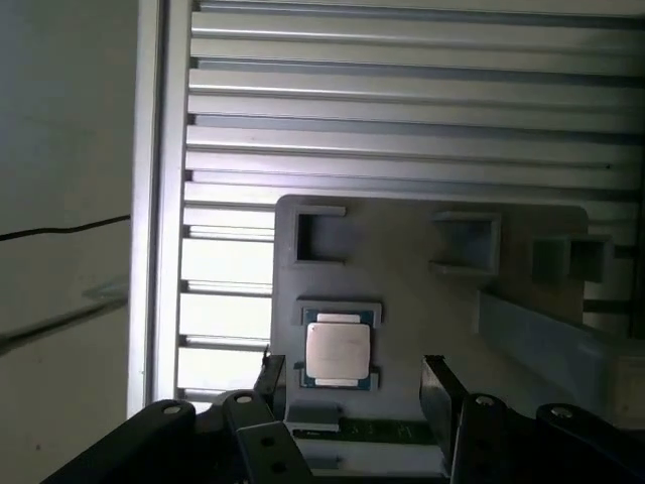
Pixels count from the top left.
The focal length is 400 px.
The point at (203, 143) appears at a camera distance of 28.3 cm.
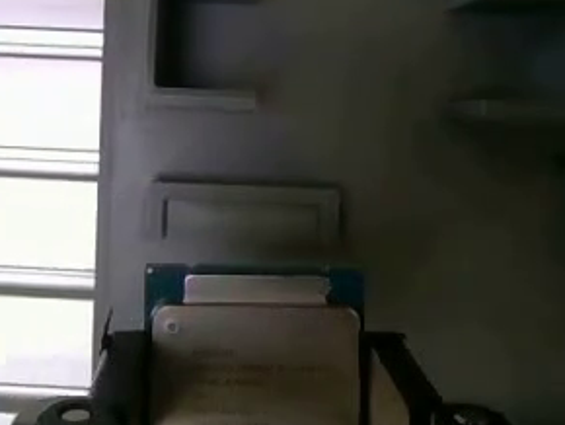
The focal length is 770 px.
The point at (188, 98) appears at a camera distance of 20.3 cm.
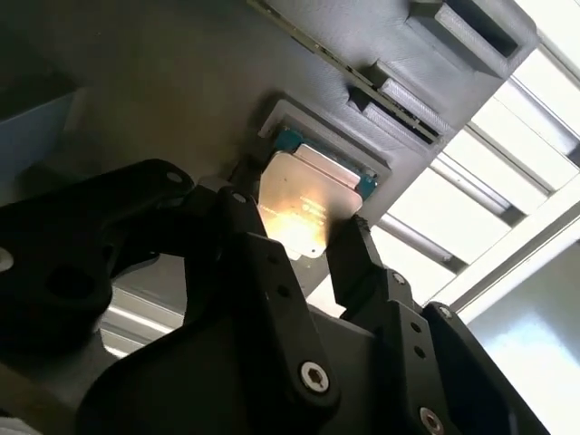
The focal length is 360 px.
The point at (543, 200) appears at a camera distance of 18.5 cm.
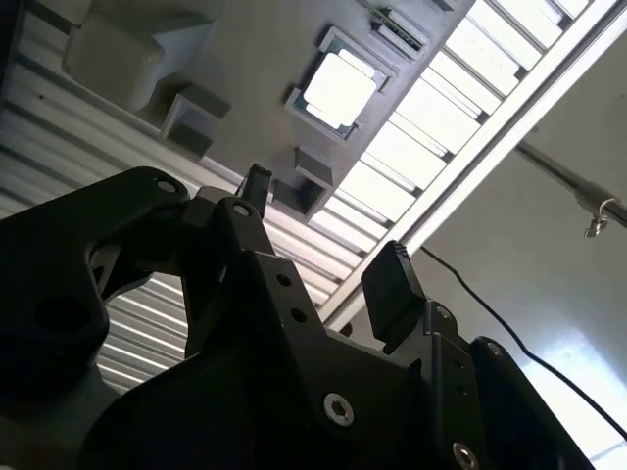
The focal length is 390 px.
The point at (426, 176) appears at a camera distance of 33.6 cm.
